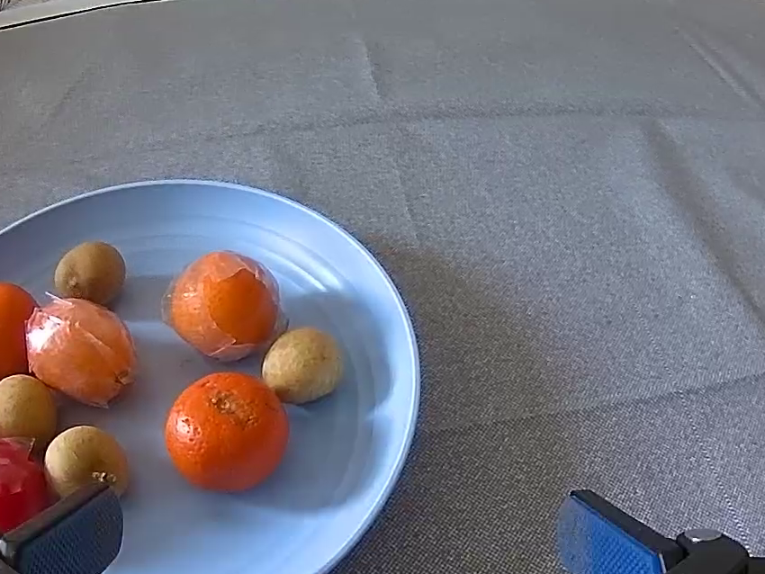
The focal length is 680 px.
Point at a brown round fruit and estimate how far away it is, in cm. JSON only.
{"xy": [89, 272], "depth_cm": 24.8}
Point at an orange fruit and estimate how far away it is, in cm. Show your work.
Pixel: (224, 430)
Endpoints: (165, 432), (288, 432)
Span in the image = 288 − 165 = 123 px
Physical span ≈ 3.7 cm
Distance from the camera = focal length × physical span ÷ span in the image = 680 × 3.7 ÷ 123 = 20.5 cm
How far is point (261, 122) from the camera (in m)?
0.349
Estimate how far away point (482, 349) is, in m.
0.249
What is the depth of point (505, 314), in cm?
26.1
